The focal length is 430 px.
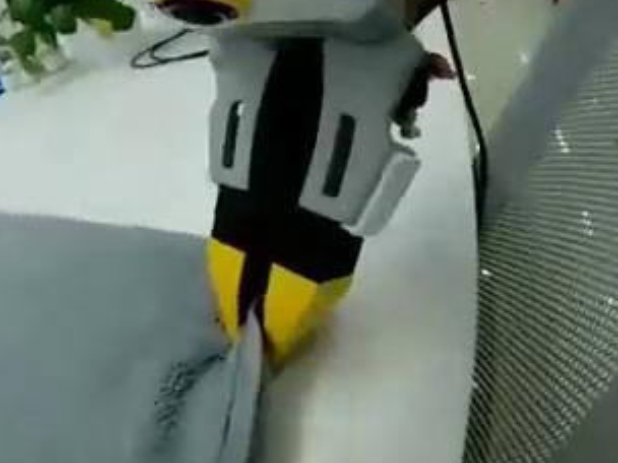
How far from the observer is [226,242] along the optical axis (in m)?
0.171

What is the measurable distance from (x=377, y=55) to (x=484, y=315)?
0.140 m

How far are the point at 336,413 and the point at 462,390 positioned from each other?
0.055 meters

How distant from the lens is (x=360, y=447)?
149 mm

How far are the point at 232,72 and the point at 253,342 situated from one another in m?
0.107

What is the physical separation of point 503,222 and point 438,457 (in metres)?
0.149

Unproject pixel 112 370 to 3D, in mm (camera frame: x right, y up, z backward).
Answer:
(-86, -60, -169)

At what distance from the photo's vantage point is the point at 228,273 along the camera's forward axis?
0.172 metres

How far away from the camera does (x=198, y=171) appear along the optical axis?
0.312 m

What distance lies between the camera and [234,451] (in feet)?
0.451

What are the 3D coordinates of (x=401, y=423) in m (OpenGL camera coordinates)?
(0.039, -0.073, -0.156)

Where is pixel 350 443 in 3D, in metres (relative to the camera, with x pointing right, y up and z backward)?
(0.018, -0.080, -0.151)

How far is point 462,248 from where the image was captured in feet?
0.753

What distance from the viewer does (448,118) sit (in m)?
0.352

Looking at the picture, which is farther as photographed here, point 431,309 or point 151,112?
point 151,112

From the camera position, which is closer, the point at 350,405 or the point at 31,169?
the point at 350,405

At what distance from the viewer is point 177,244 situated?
0.752 feet

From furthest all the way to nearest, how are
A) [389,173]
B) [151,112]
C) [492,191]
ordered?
[151,112]
[492,191]
[389,173]

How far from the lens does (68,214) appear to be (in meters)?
0.292

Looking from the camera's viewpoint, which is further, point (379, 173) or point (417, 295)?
point (417, 295)

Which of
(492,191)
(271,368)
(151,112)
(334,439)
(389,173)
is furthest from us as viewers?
(151,112)

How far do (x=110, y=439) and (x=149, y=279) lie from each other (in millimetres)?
88

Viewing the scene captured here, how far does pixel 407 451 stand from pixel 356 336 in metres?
0.059
